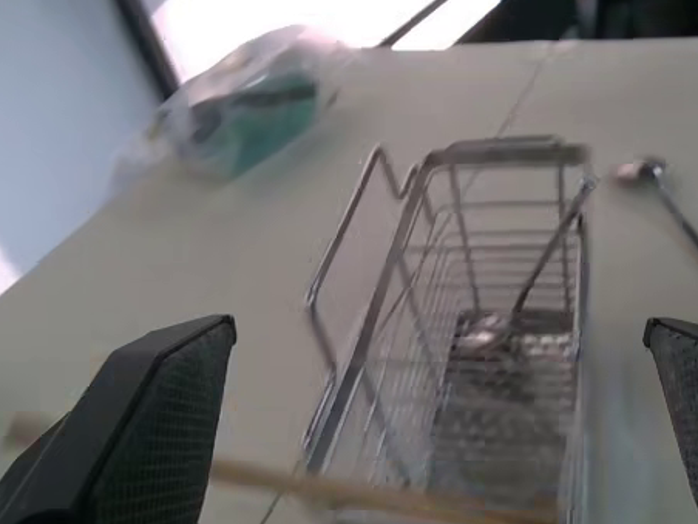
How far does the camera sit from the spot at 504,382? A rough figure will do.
34 cm
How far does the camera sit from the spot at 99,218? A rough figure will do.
66 cm
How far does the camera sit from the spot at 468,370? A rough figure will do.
35 cm
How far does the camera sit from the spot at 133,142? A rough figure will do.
67 cm
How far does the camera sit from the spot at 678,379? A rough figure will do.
9 cm
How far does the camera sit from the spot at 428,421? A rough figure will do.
33 cm
